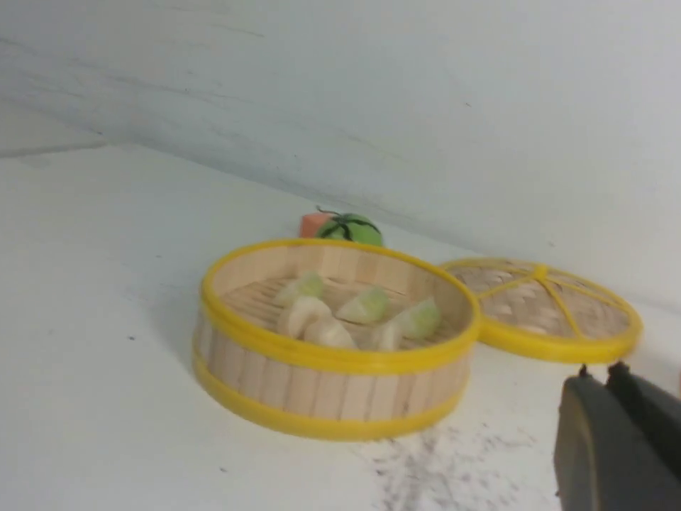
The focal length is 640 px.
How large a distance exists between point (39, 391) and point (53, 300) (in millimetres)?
139

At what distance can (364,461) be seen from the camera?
0.376 m

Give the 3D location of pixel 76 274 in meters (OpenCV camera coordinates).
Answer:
(-0.243, 0.018, 0.600)

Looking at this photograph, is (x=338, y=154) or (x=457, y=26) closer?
(x=457, y=26)

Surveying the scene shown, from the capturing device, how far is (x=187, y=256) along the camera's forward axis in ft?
2.136

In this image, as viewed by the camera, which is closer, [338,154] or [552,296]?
[552,296]

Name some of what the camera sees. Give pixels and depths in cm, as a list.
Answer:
- steamer (335, 358): 38.4 cm

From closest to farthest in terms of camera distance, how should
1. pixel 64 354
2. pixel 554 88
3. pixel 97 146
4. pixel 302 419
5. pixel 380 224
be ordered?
pixel 302 419
pixel 64 354
pixel 554 88
pixel 380 224
pixel 97 146

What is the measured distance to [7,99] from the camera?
1193mm

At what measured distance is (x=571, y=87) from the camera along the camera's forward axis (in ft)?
2.361

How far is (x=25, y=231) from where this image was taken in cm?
69.5

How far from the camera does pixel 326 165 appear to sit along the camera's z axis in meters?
0.911

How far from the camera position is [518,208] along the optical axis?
798 millimetres

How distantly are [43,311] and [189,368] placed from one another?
0.156m

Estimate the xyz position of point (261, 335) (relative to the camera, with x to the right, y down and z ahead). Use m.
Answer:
(-0.049, 0.050, 0.398)

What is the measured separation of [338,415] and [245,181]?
586 millimetres

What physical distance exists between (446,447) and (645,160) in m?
0.470

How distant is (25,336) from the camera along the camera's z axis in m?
0.490
